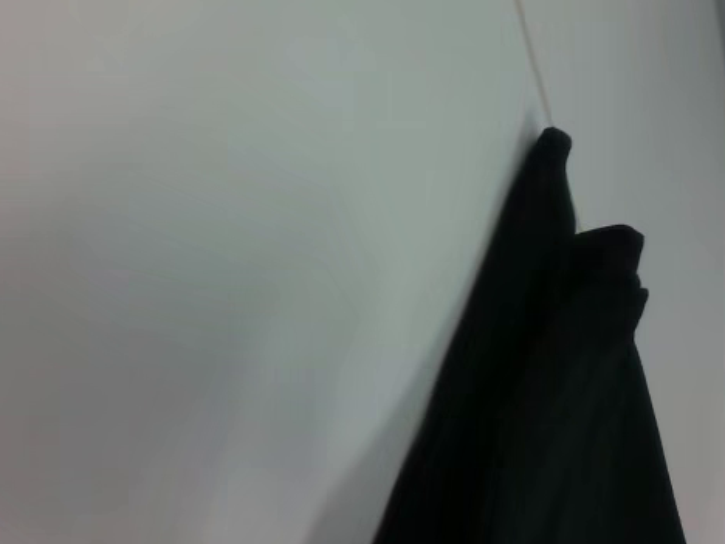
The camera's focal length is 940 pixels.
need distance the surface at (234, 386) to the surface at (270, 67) About 6.6 centimetres, straight-line.
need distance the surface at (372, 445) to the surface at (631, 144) About 33.6 centimetres, straight-line.
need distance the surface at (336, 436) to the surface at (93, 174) About 8.6 centimetres, straight-line.
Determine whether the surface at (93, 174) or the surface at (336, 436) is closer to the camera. The surface at (93, 174) is closest.
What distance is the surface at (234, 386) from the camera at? It's 17.0 centimetres away.
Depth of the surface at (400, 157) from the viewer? About 24.4 centimetres from the camera.
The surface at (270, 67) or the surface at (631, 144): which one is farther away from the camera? The surface at (631, 144) is farther.
